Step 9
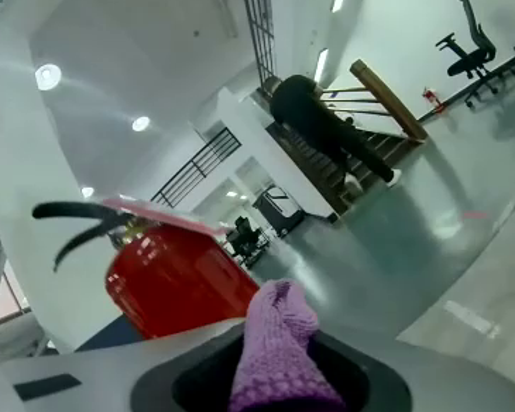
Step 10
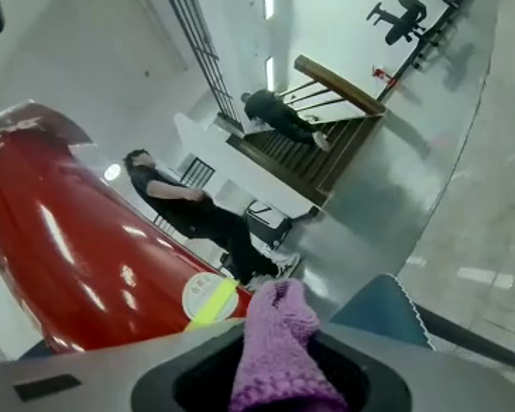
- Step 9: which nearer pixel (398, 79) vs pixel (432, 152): Pixel (432, 152).
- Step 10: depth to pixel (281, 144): 12.4 feet.
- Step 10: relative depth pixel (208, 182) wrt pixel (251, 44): 10.1 feet.
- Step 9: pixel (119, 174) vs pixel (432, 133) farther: Pixel (119, 174).
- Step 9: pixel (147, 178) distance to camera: 22.5 feet.
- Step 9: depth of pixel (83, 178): 18.5 feet.
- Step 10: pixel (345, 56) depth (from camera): 9.6 feet.
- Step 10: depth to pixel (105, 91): 14.8 feet.
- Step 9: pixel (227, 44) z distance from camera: 19.6 feet.
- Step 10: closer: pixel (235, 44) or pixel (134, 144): Pixel (235, 44).
